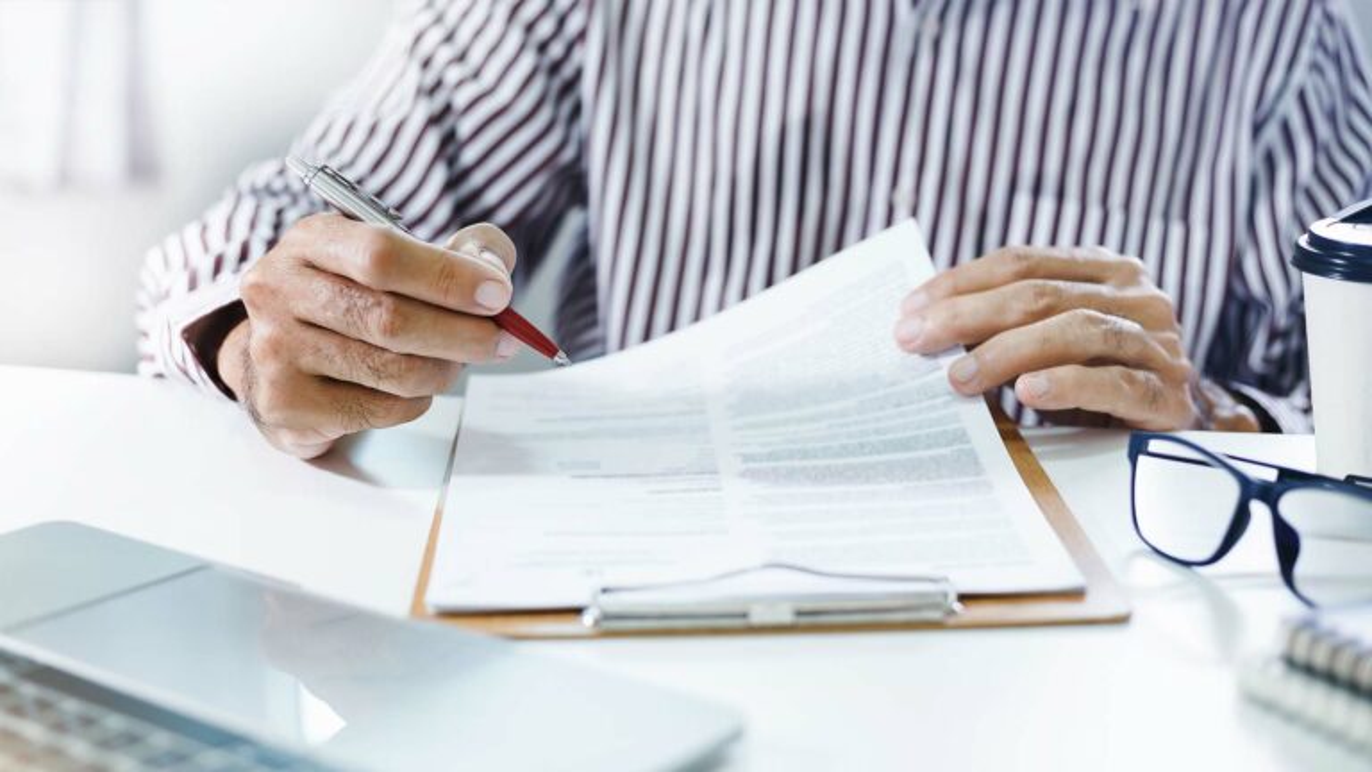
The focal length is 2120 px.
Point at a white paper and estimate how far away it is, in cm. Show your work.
Location: (744, 458)
Opposite edges: (449, 490), (995, 431)
Span in the image = √((995 − 449)² + (490 − 431)²) = 549 px
True span ≈ 19.8 cm
Distance from the camera = focal length × true span / span in the image = 2120 × 19.8 / 549 = 76.5 cm
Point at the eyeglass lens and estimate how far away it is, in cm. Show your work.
Location: (1183, 501)
Opposite edges: (1154, 440), (1210, 558)
Span in the image = √((1210 − 1154)² + (558 − 440)²) = 131 px
True span ≈ 4.5 cm
Distance from the camera = focal length × true span / span in the image = 2120 × 4.5 / 131 = 72.8 cm
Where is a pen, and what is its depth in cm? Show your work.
Location: (390, 217)
Opposite edges: (290, 156), (568, 363)
Span in the image = √((568 − 290)² + (363 − 156)²) = 347 px
True span ≈ 12.9 cm
Distance from the camera = focal length × true span / span in the image = 2120 × 12.9 / 347 = 78.8 cm
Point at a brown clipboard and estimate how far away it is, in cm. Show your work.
Location: (974, 606)
Opposite edges: (417, 617), (1108, 569)
Span in the image = √((1108 − 417)² + (617 − 569)²) = 693 px
True span ≈ 21.3 cm
Distance from the camera = focal length × true span / span in the image = 2120 × 21.3 / 693 = 65.2 cm
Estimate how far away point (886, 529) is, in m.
0.695
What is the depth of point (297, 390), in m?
0.788
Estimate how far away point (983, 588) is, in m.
0.654
